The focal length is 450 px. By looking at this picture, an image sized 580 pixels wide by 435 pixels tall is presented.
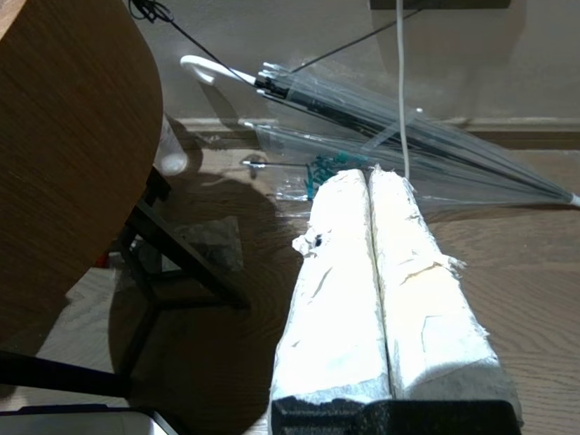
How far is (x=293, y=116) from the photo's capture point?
2.397 ft

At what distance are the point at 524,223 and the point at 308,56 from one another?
45.1cm

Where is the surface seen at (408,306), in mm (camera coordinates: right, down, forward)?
(21, 16, 78)

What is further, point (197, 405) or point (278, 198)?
point (278, 198)

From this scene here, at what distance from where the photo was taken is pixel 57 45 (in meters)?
0.258

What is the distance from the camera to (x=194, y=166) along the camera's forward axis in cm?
90.1

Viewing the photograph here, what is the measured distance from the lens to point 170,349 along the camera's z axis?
29.68 inches

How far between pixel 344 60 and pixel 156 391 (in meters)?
0.590

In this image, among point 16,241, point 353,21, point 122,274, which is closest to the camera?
point 16,241

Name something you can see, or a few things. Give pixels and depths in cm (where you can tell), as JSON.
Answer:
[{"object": "wooden floor", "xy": [542, 294], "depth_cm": 68.2}, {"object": "clear folded umbrella", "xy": [415, 145]}]

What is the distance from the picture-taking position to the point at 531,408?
0.624 m

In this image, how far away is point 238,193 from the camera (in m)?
0.852

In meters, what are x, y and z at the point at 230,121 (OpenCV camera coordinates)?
(-0.109, -0.177, 0.846)

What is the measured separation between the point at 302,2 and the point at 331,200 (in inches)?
21.38

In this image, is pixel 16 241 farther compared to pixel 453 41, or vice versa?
pixel 453 41

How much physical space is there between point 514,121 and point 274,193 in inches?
17.39

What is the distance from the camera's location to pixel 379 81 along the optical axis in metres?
0.691

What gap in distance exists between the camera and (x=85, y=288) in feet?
2.700
